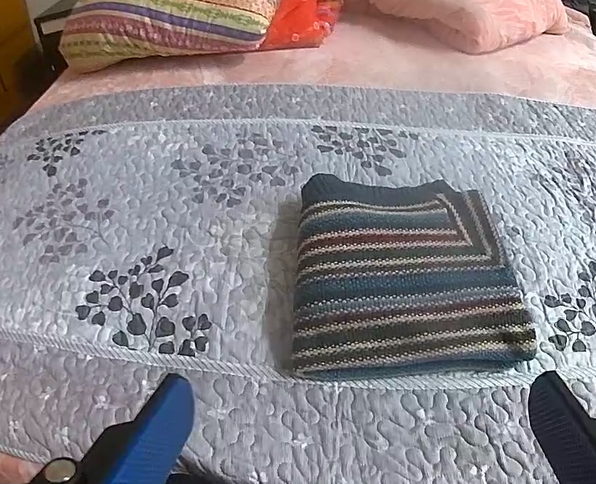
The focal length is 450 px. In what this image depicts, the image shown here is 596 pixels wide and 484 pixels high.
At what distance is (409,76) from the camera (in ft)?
3.020

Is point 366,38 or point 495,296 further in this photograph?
point 366,38

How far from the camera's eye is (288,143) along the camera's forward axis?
2.466 ft

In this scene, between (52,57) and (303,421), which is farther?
(52,57)

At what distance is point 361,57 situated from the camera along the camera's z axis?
3.269 feet

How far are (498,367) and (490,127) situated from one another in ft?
1.658

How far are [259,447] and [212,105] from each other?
2.186ft

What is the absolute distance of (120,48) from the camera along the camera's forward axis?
962 mm

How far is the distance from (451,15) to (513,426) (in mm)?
955

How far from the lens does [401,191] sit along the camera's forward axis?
0.623 metres

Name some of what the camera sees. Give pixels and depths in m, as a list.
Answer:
- grey quilted bedspread (143, 208): 0.661 m
- striped knitted garment (405, 277): 0.477 m

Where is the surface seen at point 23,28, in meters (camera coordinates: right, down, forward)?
(-1.581, -1.175, 1.950)

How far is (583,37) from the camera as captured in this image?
1193 millimetres

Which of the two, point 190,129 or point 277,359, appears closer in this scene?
point 277,359

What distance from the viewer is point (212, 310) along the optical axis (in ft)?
1.723

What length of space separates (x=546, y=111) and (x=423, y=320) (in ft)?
2.097

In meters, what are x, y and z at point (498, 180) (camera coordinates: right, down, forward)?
(0.318, -0.102, 0.662)

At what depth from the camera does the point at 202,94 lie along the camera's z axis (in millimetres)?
889
